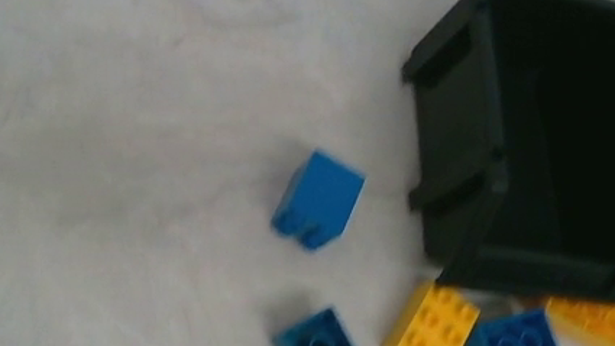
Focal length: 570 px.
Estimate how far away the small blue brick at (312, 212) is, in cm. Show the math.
Actual size: about 4.7 cm
Opposite edges: (298, 241), (339, 162)
Size in pixels = sqrt((339 - 298)^2 + (241 - 162)^2) = 89 px
Depth = focal length * actual size / size in pixels = 570 * 4.7 / 89 = 30.1 cm
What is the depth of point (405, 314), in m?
0.31
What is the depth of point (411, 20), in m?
0.40
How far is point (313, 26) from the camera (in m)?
0.37
